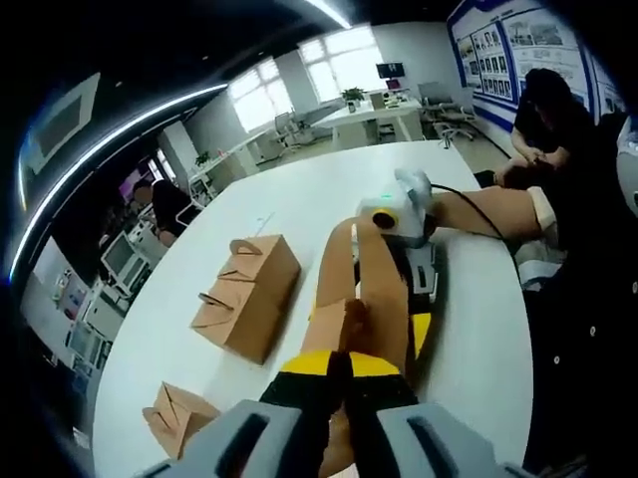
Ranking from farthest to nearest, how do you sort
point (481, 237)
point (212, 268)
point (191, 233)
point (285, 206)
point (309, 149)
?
point (309, 149), point (191, 233), point (285, 206), point (212, 268), point (481, 237)

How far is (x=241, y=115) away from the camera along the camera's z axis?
3.92m

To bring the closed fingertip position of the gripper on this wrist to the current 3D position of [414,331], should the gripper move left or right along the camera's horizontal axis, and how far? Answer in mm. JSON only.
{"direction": "right", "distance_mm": 78}

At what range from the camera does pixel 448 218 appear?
0.965ft

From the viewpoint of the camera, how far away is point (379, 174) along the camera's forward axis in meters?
0.56

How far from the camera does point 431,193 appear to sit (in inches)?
8.07

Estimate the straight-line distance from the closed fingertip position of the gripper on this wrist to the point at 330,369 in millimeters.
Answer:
34

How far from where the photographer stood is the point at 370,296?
0.17 meters

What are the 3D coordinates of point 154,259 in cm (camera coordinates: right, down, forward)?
(-230.7, 4.4, 195.7)

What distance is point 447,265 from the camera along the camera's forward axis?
0.29 m

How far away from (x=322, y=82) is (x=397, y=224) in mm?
4686

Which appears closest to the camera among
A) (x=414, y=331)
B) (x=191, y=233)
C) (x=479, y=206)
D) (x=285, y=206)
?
(x=414, y=331)

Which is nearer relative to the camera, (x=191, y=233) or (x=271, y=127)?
(x=191, y=233)

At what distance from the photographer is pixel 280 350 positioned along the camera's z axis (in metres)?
0.28

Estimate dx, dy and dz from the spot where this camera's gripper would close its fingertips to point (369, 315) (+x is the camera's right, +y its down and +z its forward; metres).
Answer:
(0.031, -0.002, 0.041)

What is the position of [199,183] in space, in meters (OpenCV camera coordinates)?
(-2.718, -1.462, 3.443)

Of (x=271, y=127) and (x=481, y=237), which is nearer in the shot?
(x=481, y=237)

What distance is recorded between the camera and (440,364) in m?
0.20

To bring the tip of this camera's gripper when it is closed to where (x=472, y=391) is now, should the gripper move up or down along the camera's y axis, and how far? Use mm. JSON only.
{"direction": "down", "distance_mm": 102}

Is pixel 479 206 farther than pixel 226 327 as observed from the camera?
Yes

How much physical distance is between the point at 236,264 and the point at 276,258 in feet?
0.22

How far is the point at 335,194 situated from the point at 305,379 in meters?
0.52

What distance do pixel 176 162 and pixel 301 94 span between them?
3.65 metres

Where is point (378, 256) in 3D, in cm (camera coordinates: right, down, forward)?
(3.8, 0.0, 17.9)

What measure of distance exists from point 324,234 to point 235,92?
546.4cm

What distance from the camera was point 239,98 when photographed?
11.787ft

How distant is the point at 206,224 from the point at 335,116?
200.8cm
